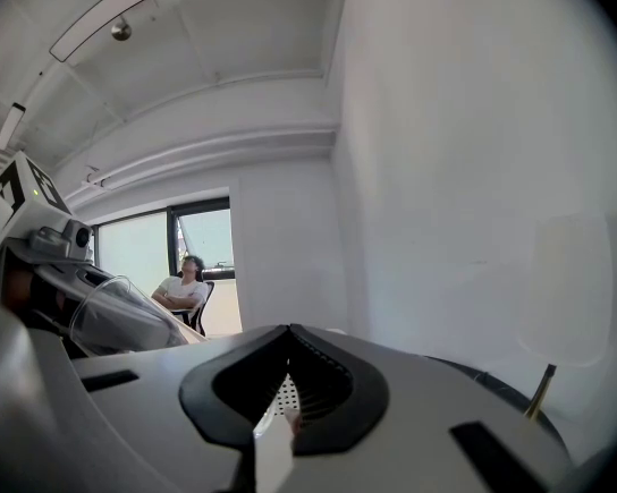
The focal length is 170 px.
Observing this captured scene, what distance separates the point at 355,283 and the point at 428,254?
0.82 metres

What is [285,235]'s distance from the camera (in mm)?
1534

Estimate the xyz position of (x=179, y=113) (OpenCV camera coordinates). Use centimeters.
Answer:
(-143.0, -151.4, 132.3)

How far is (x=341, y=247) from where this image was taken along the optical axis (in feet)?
5.12

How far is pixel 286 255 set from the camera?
1.54m

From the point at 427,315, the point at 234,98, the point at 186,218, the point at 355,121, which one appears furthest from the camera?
the point at 186,218

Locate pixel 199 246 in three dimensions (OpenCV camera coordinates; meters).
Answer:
(-1.264, 0.005, 1.758)

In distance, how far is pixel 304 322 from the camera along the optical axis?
5.111 feet

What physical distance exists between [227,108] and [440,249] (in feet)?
6.96

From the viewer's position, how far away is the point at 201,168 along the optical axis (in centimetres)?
140.1

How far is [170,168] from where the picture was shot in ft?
4.04

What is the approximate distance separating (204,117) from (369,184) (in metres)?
1.81

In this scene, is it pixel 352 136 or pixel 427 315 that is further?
pixel 352 136

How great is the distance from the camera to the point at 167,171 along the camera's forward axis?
1.29 metres

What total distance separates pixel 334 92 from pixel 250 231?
1.38 m

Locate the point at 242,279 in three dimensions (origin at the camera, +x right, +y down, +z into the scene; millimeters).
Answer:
(-613, 309, 1505)

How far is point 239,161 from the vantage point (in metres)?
1.44

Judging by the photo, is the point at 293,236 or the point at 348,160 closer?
the point at 348,160

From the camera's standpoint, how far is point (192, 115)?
1.34m

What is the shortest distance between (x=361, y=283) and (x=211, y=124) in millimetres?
2040

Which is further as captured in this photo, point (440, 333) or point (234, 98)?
point (234, 98)

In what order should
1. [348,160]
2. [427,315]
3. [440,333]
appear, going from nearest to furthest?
[440,333] → [427,315] → [348,160]

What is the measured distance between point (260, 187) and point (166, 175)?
1.03m
